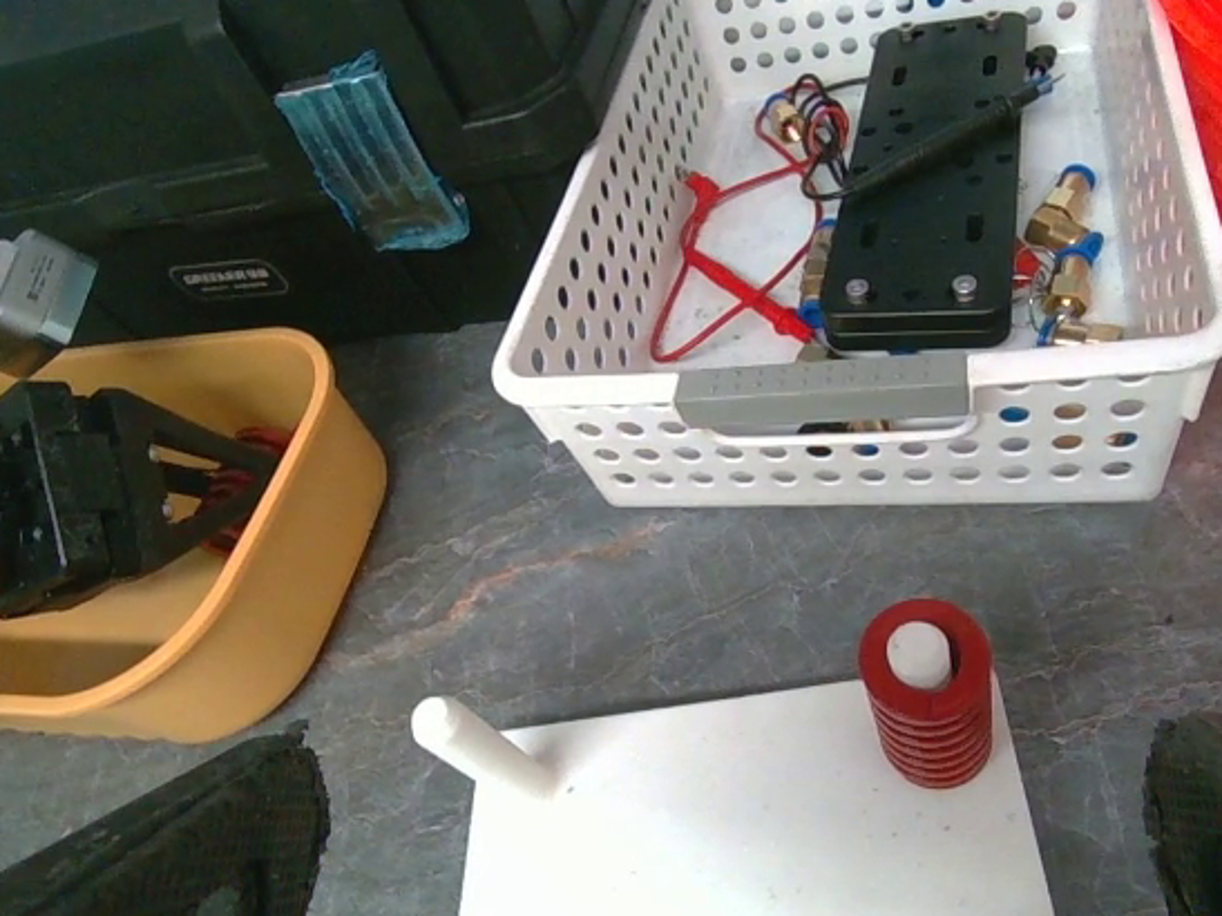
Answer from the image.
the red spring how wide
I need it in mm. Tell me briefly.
Maybe 27 mm.
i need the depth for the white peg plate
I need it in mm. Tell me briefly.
Approximately 226 mm.
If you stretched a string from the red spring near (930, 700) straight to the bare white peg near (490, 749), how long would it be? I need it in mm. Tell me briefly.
roughly 114 mm
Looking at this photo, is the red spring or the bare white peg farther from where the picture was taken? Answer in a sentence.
The bare white peg lies farther out.
